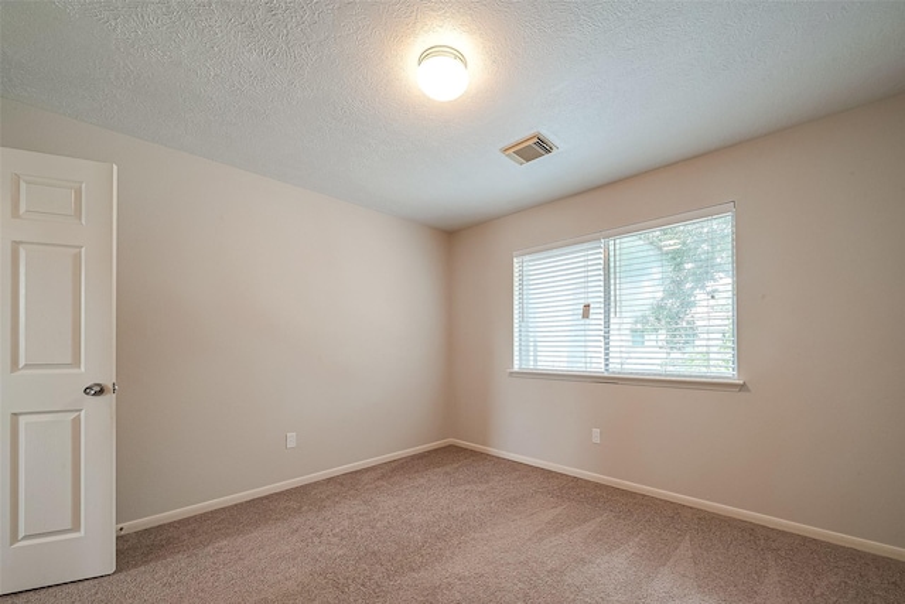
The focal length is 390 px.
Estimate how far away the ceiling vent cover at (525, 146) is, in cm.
274.2
